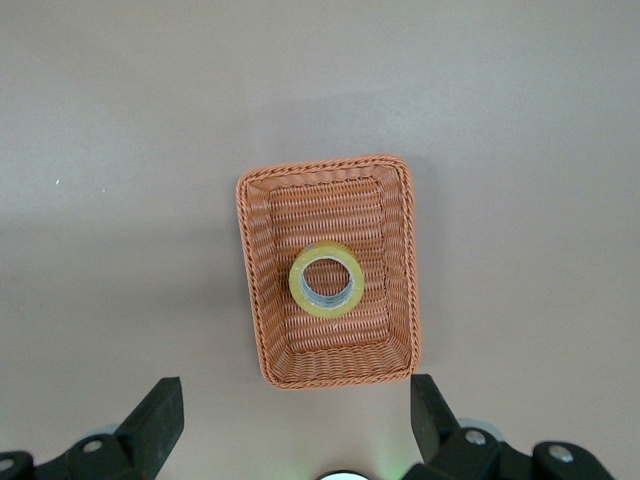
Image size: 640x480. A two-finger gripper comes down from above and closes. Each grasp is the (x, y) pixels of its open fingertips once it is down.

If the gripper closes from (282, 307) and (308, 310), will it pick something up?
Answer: No

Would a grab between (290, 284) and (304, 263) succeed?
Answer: No

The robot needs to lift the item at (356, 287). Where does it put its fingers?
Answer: [[284, 273], [311, 275]]

